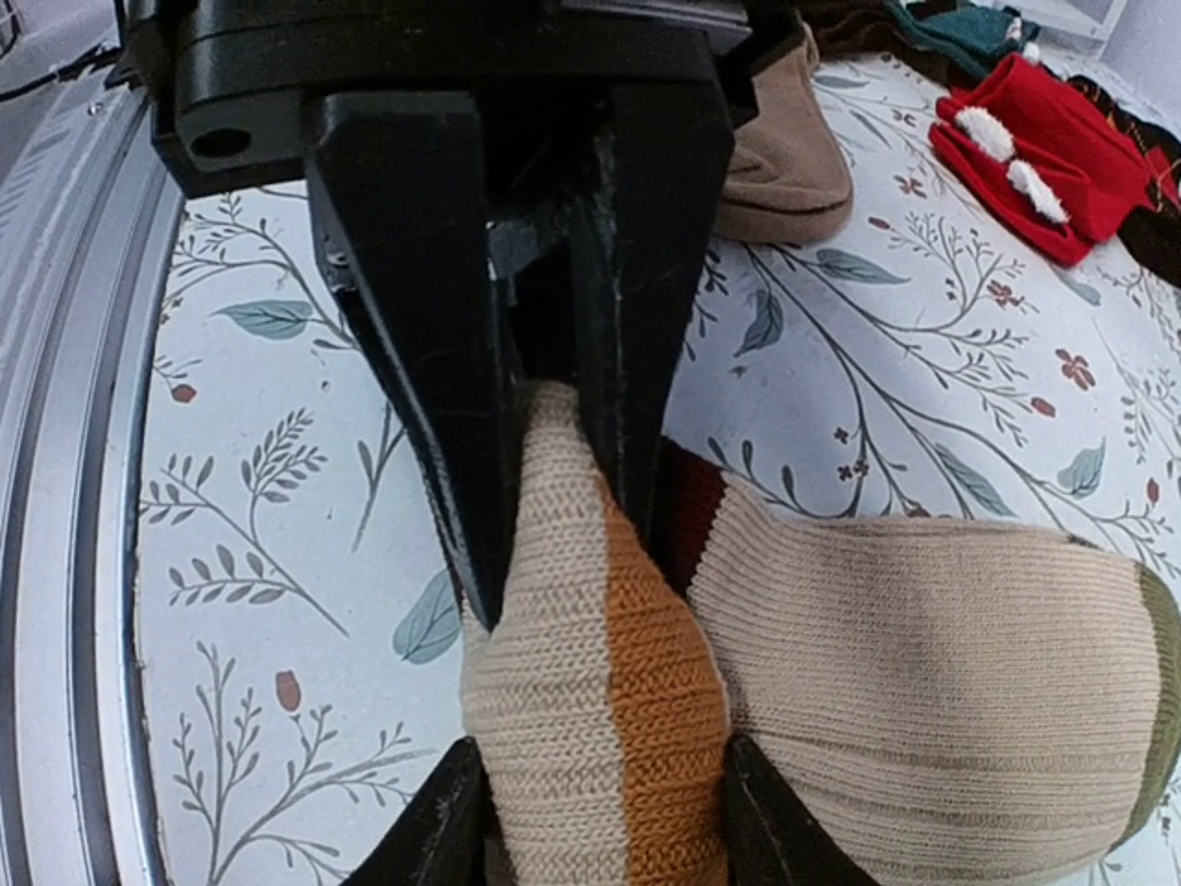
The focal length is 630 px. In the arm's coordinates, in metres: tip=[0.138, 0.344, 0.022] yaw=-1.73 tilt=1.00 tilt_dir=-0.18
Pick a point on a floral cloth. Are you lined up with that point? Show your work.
Floral cloth: at (905, 368)
Spot straight below the gripper: (601, 760)
Gap right in the picture ≈ 0.087 m
Gap up in the picture ≈ 0.095 m
Picture right, in the arm's axes = (cos(yaw), sin(yaw)) = (cos(-1.73), sin(-1.73)) = (-0.159, -0.987)
Picture up, in the arm's axes = (-sin(yaw), cos(yaw)) = (0.987, -0.159)
Move = gap right · picture right + gap up · picture up = 0.087 · (-0.159, -0.987) + 0.095 · (0.987, -0.159) = (0.080, -0.101) m
Target = tip + move = (0.138, 0.344) + (0.080, -0.101) = (0.218, 0.243) m
Distance to move = √(0.080² + (-0.101)²) = 0.129 m
Lined up (within 0.02 m)? 0.129 ≥ 0.02, so no
